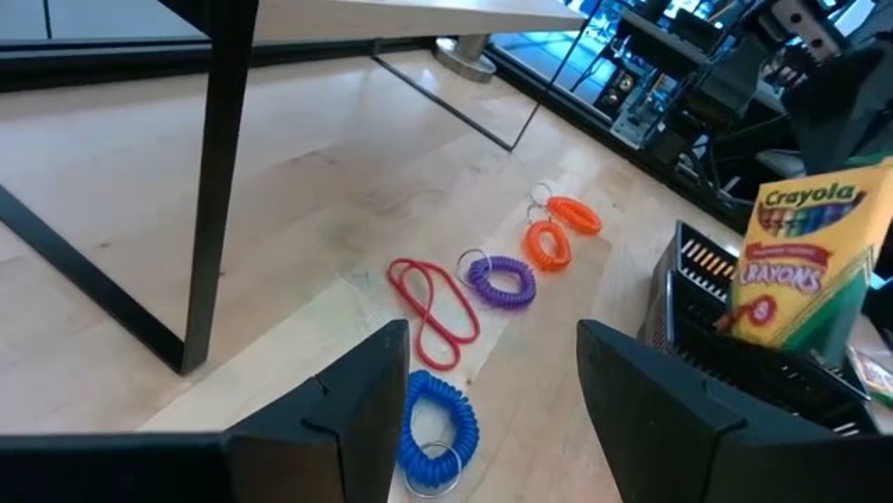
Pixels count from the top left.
<question>A robot must accept the correct claim about distance to the camera. Which does it accept: the blue coil seen at column 433, row 472 is nearer or the orange coil seen at column 550, row 263 is nearer?
A) the blue coil is nearer B) the orange coil is nearer</question>
<answer>A</answer>
<question>Which has less clearance from the photo's top edge, the blue coil seen at column 433, row 472 or the orange coil seen at column 550, row 263?
A) the blue coil B) the orange coil</question>
<answer>B</answer>
<question>Which side edge of the image is the crayon box seen at column 819, row 217 not close to, right or left?
A) left B) right</question>
<answer>A</answer>
<question>With depth measured from the camera, does `depth(the blue coil seen at column 433, row 472) > depth(the orange coil seen at column 550, row 263)` hold?
A) no B) yes</question>
<answer>A</answer>
